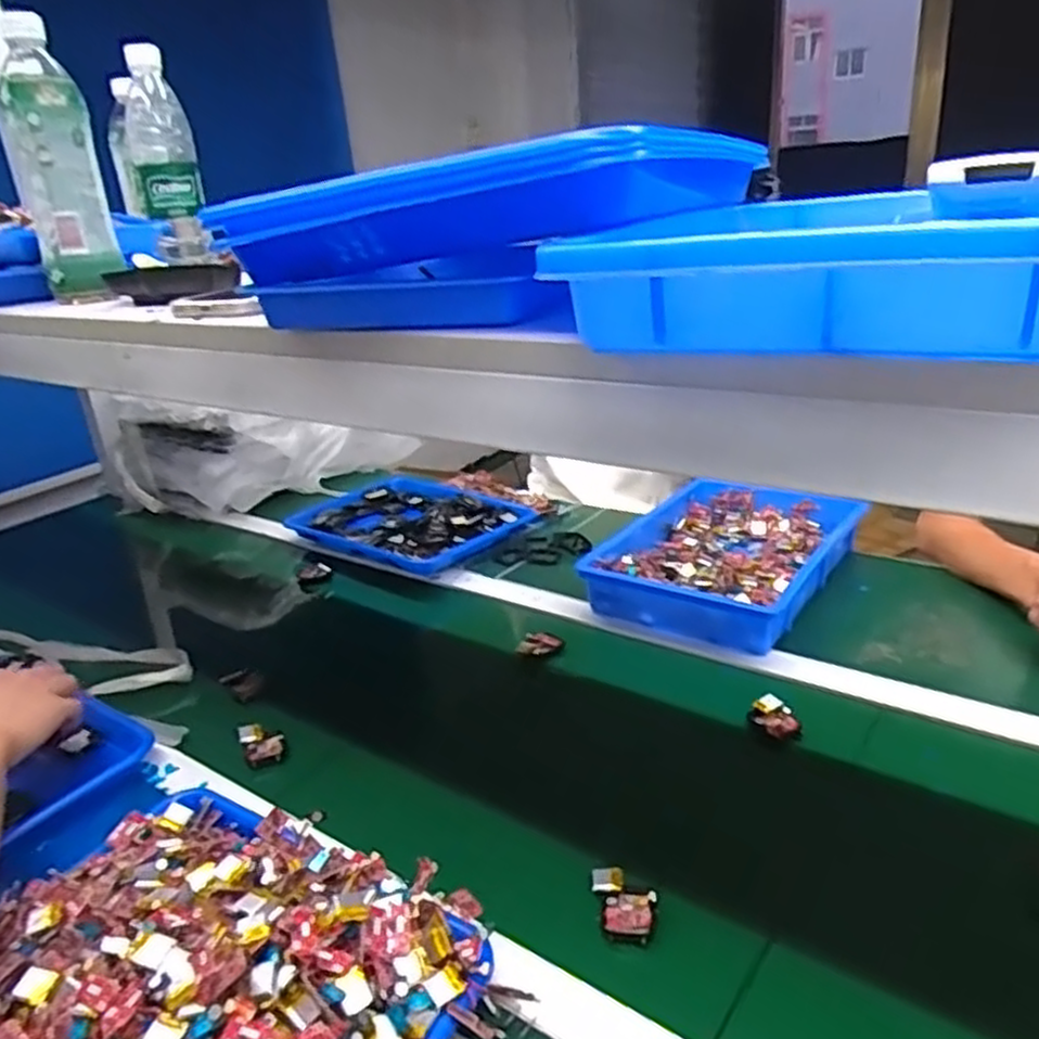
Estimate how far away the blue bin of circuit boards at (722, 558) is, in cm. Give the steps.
Edges: (584, 556), (821, 587)
Actual span ≈ 30.9 cm
Apparent span = √((821 - 584)² + (587 - 556)²) = 239 px
Focal length ≈ 800 px
Depth = focal length × actual span / apparent span = 800 × 30.9 / 239 = 103.4 cm
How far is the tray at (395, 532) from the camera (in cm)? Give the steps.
Edges: (283, 521), (536, 515)
Actual span ≈ 39.3 cm
Apparent span = √((536 - 283)² + (521 - 515)²) = 253 px
Depth = focal length × actual span / apparent span = 800 × 39.3 / 253 = 124.3 cm
